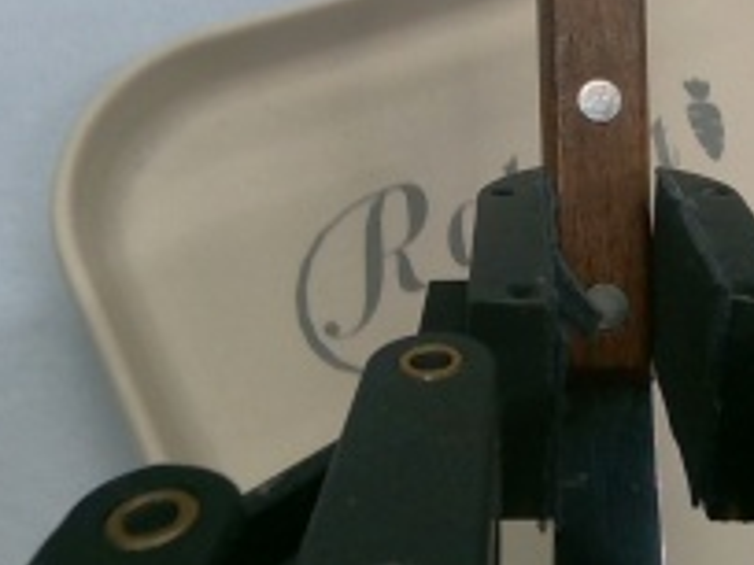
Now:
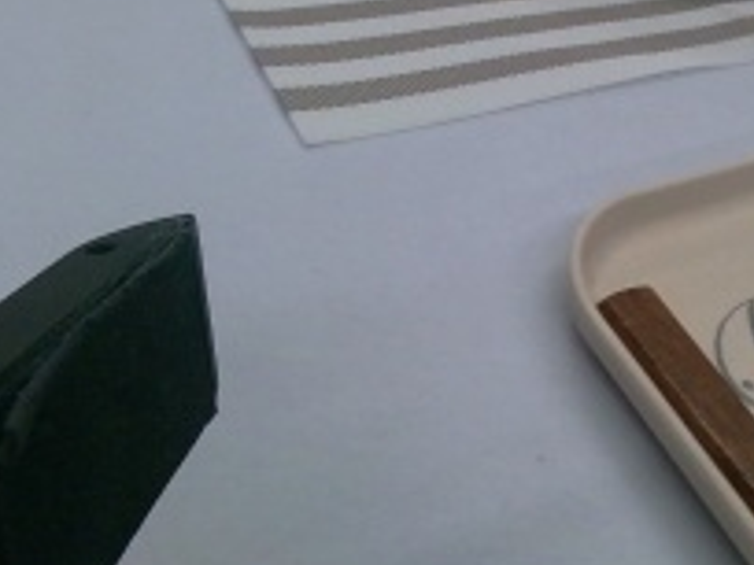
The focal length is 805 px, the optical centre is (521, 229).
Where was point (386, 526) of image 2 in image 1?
out of view
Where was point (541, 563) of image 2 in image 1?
out of view
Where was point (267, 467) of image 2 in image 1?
out of view
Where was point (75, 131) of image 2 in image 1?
out of view
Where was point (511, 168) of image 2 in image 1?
out of view
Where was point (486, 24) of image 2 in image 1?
out of view
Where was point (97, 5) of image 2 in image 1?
out of view
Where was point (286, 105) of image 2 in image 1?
out of view
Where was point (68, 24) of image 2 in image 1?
out of view
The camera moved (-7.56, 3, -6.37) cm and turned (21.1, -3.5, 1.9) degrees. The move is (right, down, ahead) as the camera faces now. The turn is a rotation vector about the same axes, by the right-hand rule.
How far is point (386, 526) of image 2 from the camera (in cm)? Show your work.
Match in image 1: out of view, so can't triangulate
Estimated depth ≈ 15.1 cm
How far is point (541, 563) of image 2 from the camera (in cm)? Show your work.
Match in image 1: out of view, so can't triangulate
Estimated depth ≈ 15.0 cm
